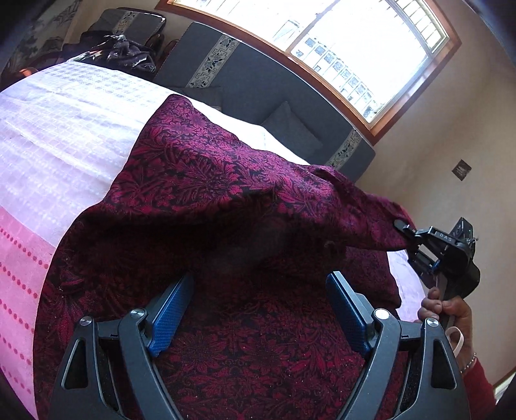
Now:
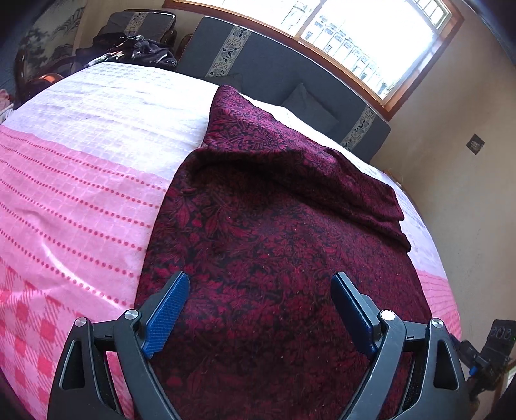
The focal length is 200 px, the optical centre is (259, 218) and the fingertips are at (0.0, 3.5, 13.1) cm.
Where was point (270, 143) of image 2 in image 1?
[213, 187]
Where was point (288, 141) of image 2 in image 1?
[250, 175]
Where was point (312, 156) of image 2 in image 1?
[293, 193]
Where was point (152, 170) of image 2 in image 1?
[43, 232]
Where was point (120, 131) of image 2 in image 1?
[31, 161]
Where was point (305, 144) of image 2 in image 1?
[284, 172]
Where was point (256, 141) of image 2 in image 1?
[186, 188]
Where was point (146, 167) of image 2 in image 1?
[38, 226]
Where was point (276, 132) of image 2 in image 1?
[229, 163]
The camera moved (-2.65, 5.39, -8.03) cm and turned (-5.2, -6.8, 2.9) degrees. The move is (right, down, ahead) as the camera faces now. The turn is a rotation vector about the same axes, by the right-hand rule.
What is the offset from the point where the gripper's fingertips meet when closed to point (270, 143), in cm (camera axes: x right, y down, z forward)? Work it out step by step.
In image 1: (213, 187)
Lens distortion: small
Corrected for the turn = (213, 187) rotated by (5.2, 6.8, -2.9) degrees = (235, 171)
Shift in x = 235 - 270 = -35 px
Pixels from centre = 235 - 259 = -24 px
Depth = (focal length * move right - pixels from centre * move ahead) / shift = (200 * (-2.65) - (-24) * (-8.03)) / (-35) = (-530 - 192.72) / (-35) = -722.72 / (-35) = 20.6 cm
Right of the camera: about 1.2 cm
Down from the camera: about -8.2 cm
Offset = (right, down, depth) - fingertips = (1.2, -8.2, 20.6) - (0.0, 3.5, 13.1) = (1.2, -11.7, 7.5) cm
Between the fingers? no
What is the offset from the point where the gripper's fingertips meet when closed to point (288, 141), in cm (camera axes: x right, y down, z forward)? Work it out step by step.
In image 1: (250, 175)
Lens distortion: too large to triangulate
Depth: about 22.0 cm
Right of the camera: about 3.4 cm
Down from the camera: about -9.0 cm
Offset = (right, down, depth) - fingertips = (3.4, -9.0, 22.0) - (0.0, 3.5, 13.1) = (3.4, -12.5, 8.9) cm
Between the fingers? no
